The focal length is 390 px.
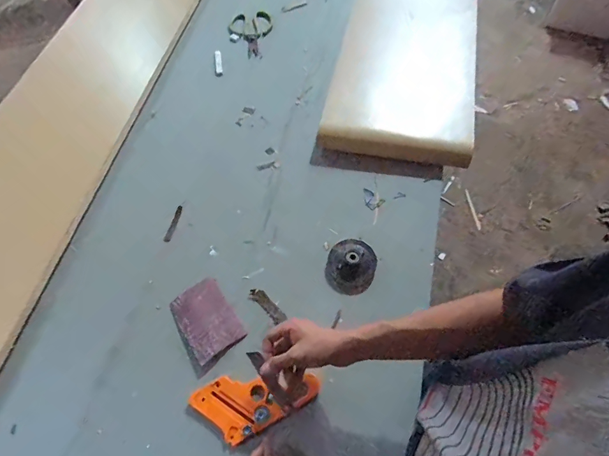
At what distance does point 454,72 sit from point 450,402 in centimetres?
114.7

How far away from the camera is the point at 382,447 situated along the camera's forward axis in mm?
549

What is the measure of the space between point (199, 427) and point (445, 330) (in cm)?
39.3

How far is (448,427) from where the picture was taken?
0.39 metres

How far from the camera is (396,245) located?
685 millimetres

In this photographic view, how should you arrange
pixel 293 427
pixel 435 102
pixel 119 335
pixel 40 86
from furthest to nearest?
pixel 435 102 → pixel 40 86 → pixel 119 335 → pixel 293 427

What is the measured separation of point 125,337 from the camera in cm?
64.2

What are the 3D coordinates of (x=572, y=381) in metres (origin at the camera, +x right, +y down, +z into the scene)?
(0.181, 0.104, 0.261)

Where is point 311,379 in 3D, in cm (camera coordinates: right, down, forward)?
(1.1, 23.2, 58.9)

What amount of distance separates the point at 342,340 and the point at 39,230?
0.94 metres

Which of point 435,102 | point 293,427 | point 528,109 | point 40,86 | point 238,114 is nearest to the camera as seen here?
point 293,427

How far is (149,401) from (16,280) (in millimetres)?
629

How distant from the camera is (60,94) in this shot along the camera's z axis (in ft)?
3.47

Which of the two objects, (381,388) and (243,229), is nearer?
(381,388)

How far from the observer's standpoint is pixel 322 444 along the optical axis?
55.5 centimetres

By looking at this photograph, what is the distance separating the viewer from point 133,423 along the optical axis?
58.5 cm

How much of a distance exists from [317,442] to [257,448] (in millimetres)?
87

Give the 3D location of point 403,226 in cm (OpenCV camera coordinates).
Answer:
(18.1, -0.3, 70.0)

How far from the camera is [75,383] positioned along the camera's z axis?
60.1 centimetres

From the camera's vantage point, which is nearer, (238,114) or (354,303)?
(354,303)

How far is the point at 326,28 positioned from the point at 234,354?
2.877 ft

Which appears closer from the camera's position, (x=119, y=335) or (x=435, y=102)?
(x=119, y=335)

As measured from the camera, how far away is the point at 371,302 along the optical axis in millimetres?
671
